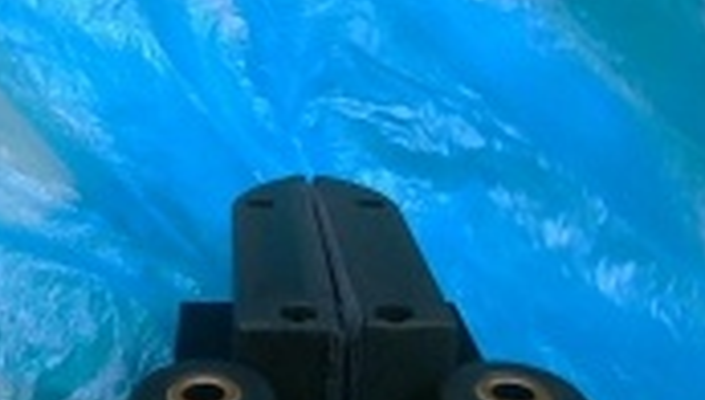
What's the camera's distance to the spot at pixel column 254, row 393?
7.3cm.

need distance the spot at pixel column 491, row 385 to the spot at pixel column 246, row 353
2.2cm.

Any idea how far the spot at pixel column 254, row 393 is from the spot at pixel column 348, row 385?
1.2cm.

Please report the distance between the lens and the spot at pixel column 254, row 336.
8.0cm.

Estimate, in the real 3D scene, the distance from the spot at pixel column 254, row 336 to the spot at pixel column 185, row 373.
0.8cm.

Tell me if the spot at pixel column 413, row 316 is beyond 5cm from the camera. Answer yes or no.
Yes.

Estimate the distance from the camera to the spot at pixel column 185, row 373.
7.5cm.

